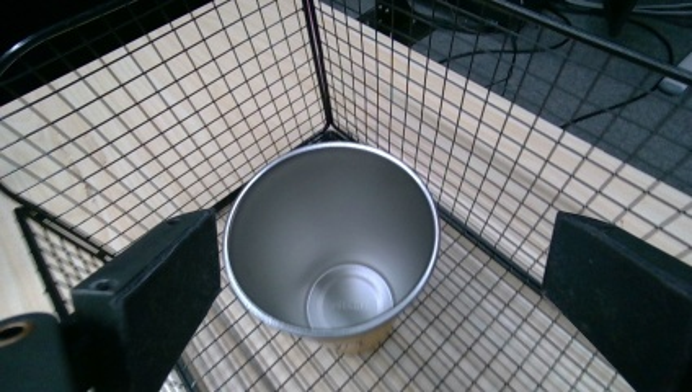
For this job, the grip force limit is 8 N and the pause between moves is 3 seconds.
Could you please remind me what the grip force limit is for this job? It is 8 N.
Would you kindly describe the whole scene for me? A shiny, open-topped container sits in a black wire mesh basket on a pale surface with wood grain. Two dark gripper fingers reach in from the left and right. Behind the basket, some dark cables lie on a grey floor.
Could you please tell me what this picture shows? An empty, silver-coloured metal cup stands in a black wire basket, with dark gripper fingers on either side of the view.
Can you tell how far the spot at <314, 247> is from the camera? I'd say 221 millimetres.
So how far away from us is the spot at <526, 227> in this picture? Somewhere near 259 millimetres.
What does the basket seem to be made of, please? It seems to be made of black metal wire.
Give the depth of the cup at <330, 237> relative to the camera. Roughly 222 millimetres from the viewpoint.
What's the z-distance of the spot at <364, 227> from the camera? Looks like 212 millimetres.
